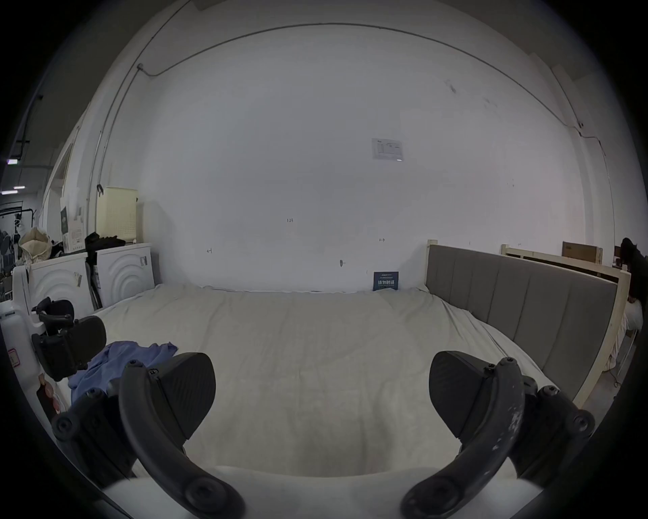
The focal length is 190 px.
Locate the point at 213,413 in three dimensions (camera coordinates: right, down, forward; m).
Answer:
(-0.243, 0.334, 0.283)

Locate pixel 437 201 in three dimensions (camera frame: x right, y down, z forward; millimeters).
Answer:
(803, -416, 1160)

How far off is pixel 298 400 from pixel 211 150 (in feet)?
5.380

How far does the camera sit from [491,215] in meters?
1.146

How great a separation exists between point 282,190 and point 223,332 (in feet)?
3.060

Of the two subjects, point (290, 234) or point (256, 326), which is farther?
point (290, 234)

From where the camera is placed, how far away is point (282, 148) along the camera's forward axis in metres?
1.152

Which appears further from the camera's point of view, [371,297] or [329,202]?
[329,202]

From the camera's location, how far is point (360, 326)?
709mm

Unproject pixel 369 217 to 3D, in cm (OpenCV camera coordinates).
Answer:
(29.3, -27.4, 119.9)

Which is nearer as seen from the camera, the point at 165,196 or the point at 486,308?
the point at 486,308

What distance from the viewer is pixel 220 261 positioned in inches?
50.03

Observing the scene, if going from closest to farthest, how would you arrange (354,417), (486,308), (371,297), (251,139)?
(354,417) < (486,308) < (371,297) < (251,139)

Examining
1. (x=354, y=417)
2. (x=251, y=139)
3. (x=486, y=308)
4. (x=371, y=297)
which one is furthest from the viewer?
(x=251, y=139)

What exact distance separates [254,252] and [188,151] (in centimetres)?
107.9

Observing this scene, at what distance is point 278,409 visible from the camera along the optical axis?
33.2 cm

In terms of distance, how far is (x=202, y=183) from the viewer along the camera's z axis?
1202mm

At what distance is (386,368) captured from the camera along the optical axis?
45.8 cm

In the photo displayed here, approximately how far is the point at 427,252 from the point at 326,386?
106.2 cm

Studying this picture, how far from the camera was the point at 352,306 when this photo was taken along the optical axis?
0.922 metres

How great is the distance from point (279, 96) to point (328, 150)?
2.083 ft

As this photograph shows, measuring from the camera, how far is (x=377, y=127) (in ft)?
3.624

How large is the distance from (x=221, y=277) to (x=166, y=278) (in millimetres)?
625
